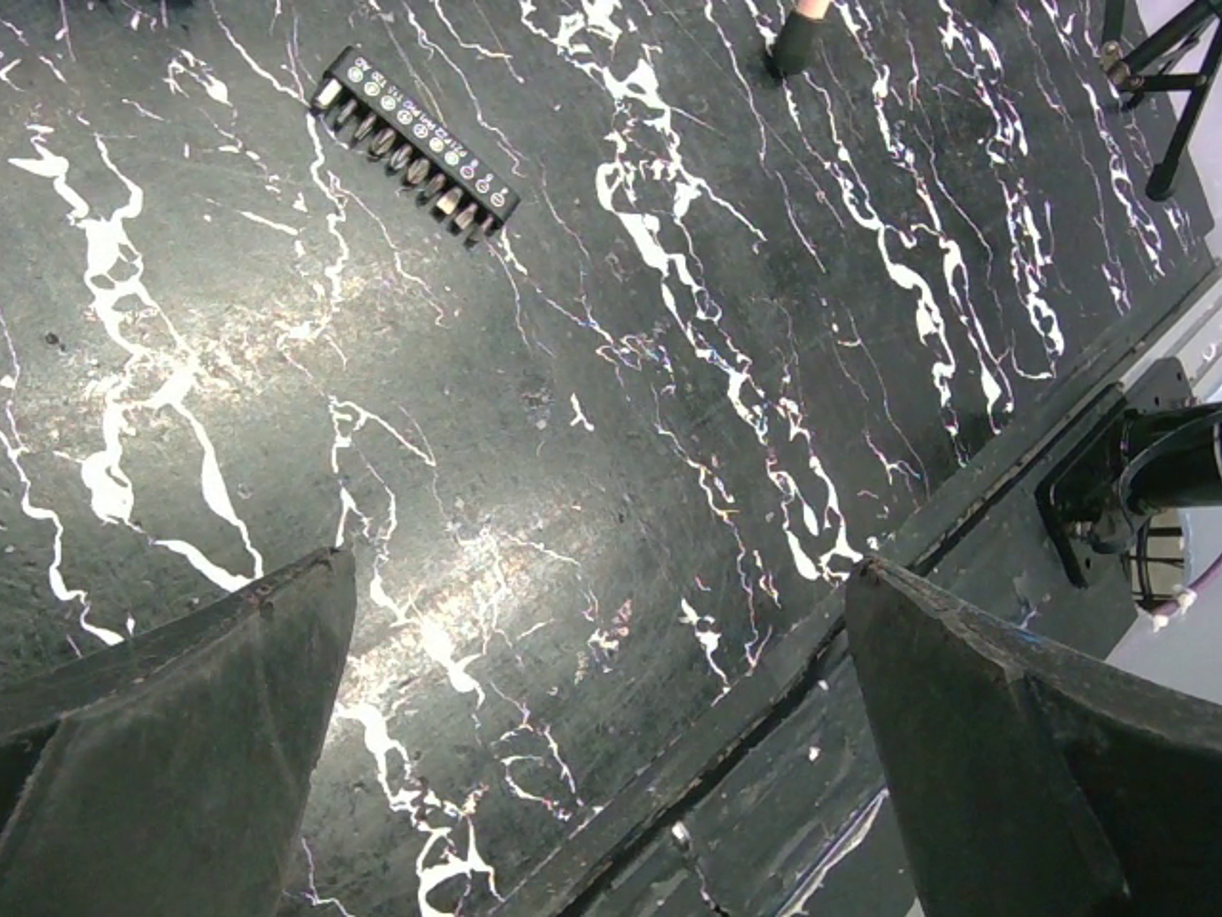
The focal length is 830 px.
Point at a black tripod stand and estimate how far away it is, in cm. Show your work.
Location: (1167, 46)
Endpoints: (1100, 52), (1206, 100)
Span in pixels = sqrt((1206 - 1100)**2 + (100 - 52)**2) = 116 px
Real span ~ 7.9 cm
Depth = focal length * real span / span in pixels = 830 * 7.9 / 116 = 56.5 cm
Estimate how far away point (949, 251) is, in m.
0.46
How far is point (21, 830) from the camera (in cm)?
6.6
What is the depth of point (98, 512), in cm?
23.5
